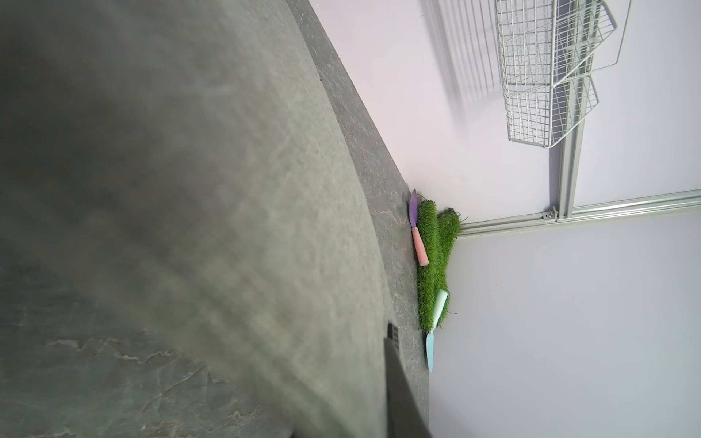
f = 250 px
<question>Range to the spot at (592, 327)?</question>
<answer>Along the camera's viewing axis, the spot at (592, 327) is 60.2cm out.</answer>
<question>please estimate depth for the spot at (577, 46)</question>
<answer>The camera sees the spot at (577, 46) at a depth of 39.9cm.</answer>
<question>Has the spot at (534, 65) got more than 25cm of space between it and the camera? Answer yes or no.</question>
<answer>yes</answer>
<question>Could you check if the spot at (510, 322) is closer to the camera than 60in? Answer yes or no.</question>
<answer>yes</answer>
